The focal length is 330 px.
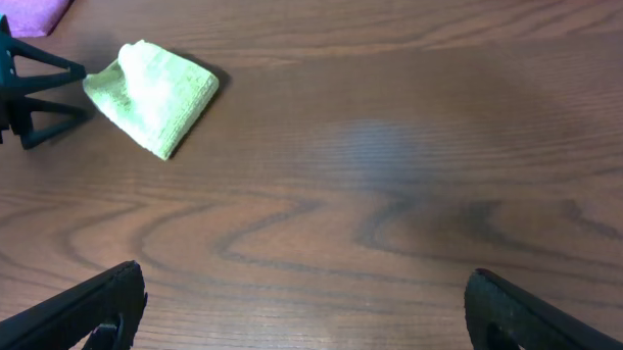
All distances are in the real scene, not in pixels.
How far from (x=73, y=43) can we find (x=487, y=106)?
1.940ft

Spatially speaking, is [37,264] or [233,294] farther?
[37,264]

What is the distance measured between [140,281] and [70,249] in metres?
0.34

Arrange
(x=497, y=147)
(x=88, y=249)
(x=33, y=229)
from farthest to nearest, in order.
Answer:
(x=33, y=229) → (x=88, y=249) → (x=497, y=147)

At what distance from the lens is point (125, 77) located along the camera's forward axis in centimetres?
39.8

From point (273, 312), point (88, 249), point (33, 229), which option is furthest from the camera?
point (33, 229)

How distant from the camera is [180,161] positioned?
0.37 m

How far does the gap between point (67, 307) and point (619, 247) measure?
349 millimetres

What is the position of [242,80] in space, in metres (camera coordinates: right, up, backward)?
(-0.085, 0.117, -0.404)

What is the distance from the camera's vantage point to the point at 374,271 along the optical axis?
287mm

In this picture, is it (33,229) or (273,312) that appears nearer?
(273,312)

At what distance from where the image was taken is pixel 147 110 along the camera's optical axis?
1.207 ft

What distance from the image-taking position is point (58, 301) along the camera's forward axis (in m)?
0.07

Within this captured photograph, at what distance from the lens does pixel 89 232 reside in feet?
1.17

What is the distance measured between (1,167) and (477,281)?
0.56 m

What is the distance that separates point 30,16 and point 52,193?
13.07 inches

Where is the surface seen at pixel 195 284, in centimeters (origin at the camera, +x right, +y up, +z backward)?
(-11.0, -10.4, -31.2)

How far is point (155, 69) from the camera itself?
37.5cm

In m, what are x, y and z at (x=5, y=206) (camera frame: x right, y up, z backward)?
(-0.376, -0.039, -0.394)

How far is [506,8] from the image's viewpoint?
14.73 inches

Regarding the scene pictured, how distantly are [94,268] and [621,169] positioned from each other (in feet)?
1.64

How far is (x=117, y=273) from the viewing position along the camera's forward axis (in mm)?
82

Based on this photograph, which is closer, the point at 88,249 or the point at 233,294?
the point at 233,294
